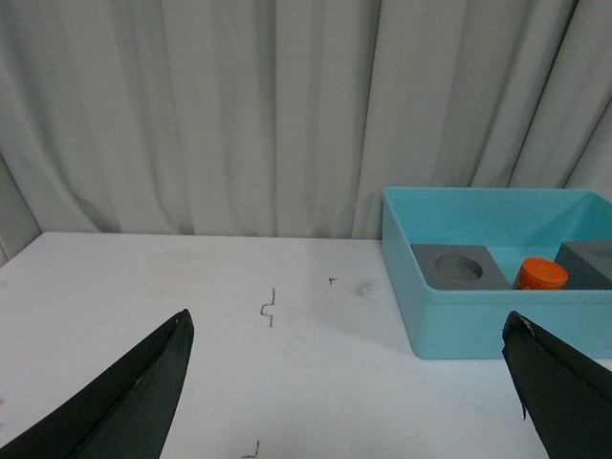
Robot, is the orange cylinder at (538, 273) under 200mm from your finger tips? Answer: No.
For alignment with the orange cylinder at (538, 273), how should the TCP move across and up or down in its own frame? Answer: Move the gripper 25cm to the right and 17cm down.
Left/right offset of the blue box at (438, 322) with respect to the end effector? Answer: 12cm to the right, more or less.
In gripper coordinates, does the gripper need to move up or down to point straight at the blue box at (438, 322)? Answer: To aim directly at the blue box at (438, 322), the end effector must shift, in its own frame, down.
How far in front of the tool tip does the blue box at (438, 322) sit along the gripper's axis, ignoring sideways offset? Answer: 21cm more.
